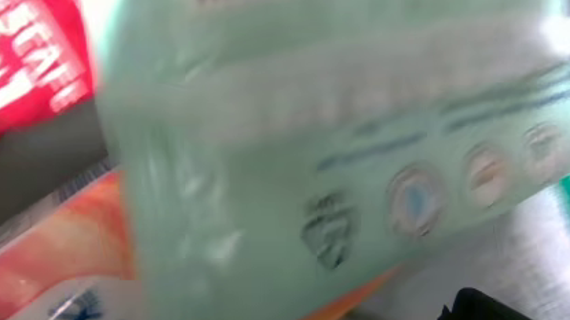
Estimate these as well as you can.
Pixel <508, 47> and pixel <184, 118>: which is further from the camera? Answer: Seen from the camera, of pixel <508, 47> and pixel <184, 118> the further one is pixel <508, 47>.
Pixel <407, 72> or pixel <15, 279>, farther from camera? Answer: For pixel <407, 72> versus pixel <15, 279>, the deeper object is pixel <407, 72>.
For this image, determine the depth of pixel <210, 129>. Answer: The distance from the camera to pixel <210, 129> is 0.08 m.
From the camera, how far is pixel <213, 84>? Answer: Relative to the camera, pixel <213, 84> sits at a depth of 0.08 m.
